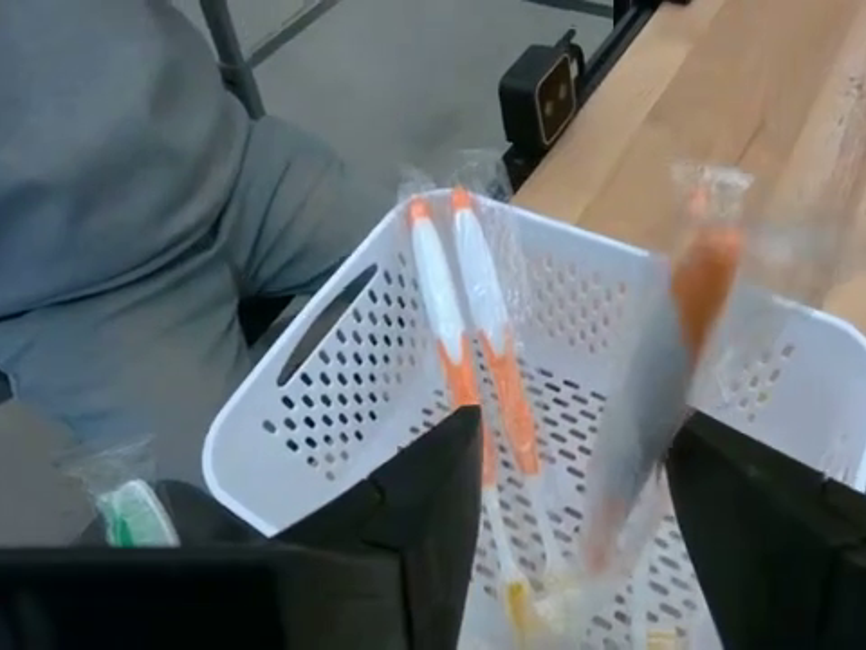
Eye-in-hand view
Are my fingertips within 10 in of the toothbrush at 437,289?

yep

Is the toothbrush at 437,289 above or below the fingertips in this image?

above

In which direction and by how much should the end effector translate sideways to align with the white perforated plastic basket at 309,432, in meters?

left by 0.096 m

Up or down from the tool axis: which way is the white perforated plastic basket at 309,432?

down

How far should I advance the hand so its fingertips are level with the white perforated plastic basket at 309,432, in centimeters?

11.3 cm

